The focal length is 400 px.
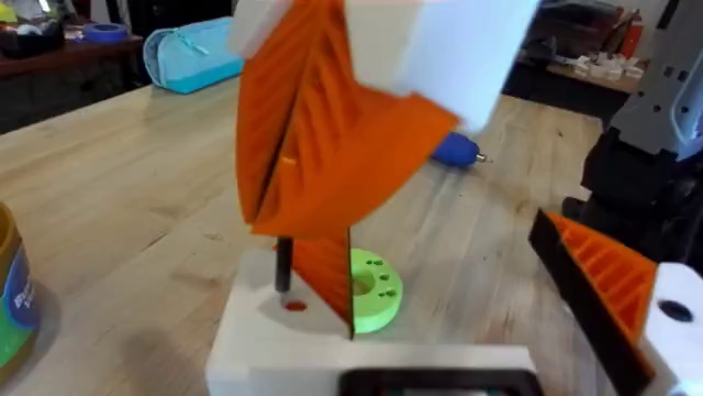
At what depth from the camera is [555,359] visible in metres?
0.332

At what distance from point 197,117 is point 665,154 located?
22.92 inches

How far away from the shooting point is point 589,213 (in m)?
0.395

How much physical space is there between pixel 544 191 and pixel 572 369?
279 mm

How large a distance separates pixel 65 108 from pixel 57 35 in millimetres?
1011

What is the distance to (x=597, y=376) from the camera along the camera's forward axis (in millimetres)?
322

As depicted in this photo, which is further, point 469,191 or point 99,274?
point 469,191

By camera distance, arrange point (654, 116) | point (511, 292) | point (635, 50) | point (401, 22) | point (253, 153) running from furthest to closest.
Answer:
point (635, 50), point (511, 292), point (654, 116), point (253, 153), point (401, 22)

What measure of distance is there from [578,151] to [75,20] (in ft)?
5.639

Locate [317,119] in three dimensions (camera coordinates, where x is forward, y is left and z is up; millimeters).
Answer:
(114, 9, 24)

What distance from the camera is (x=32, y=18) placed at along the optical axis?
3.979 ft

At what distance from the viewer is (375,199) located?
0.388 feet

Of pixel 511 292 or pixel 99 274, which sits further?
pixel 511 292

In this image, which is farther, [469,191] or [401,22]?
[469,191]

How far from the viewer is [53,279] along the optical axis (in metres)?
0.345

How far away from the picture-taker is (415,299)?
36.9 cm

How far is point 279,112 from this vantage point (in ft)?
0.456

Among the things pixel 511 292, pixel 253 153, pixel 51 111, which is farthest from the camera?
pixel 51 111

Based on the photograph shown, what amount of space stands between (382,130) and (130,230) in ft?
1.256

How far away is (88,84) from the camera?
238.3 cm

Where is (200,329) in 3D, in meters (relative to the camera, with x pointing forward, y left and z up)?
(0.321, 0.119, -0.102)

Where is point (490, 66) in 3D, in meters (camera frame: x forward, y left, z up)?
(0.096, -0.034, 0.033)

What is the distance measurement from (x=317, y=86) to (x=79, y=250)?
0.362 m
